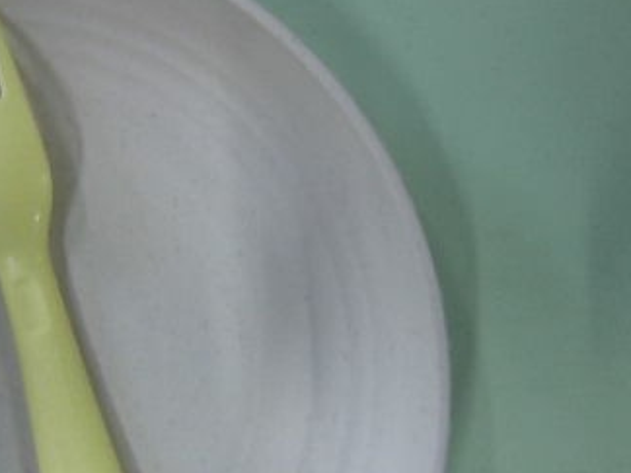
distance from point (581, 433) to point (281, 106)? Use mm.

About 105 mm.

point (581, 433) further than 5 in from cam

Yes.

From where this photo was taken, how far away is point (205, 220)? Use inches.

Estimated at 8.3 in.

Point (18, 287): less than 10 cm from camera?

No.

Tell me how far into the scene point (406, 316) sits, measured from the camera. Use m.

Roughly 0.202 m from the viewpoint.

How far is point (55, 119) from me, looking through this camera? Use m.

Maybe 0.208 m.

